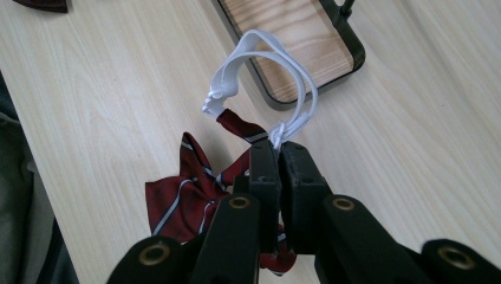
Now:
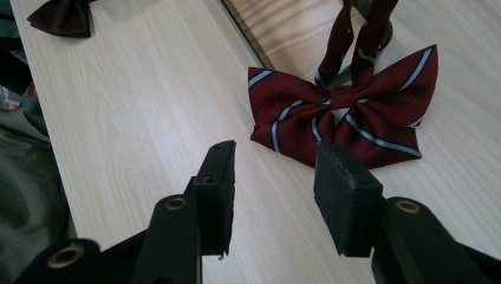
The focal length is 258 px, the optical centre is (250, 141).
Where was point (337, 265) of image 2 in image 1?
hidden
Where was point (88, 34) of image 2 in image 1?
[64, 10]
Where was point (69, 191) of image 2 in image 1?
[45, 176]
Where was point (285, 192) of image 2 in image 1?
hidden
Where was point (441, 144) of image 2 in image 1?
[390, 151]
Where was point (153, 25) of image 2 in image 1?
[141, 11]
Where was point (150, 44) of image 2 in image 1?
[138, 31]
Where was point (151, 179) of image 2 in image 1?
[139, 167]
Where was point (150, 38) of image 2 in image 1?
[138, 25]
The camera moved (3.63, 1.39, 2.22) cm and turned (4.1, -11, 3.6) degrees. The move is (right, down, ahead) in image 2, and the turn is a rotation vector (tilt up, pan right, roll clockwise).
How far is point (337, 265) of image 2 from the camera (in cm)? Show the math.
In image 1: hidden, so can't triangulate
Depth ≈ 19.5 cm
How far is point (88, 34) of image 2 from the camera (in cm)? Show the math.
In image 1: (64, 10)
Lens distortion: small
Corrected for the turn = (64, 10) rotated by (-4.1, 11, -3.6) degrees = (129, 54)
Disparity in x = 129 − 88 = 41 px
Pixels from centre = 129 − 250 = -121 px
Depth = (focal length × move right − pixels from centre × move ahead) ÷ disparity = (258 × 3.63 − (-121) × 2.22) ÷ 41 = (936.54 − (-268.62)) ÷ 41 = 1205.16 ÷ 41 = 29.4 cm
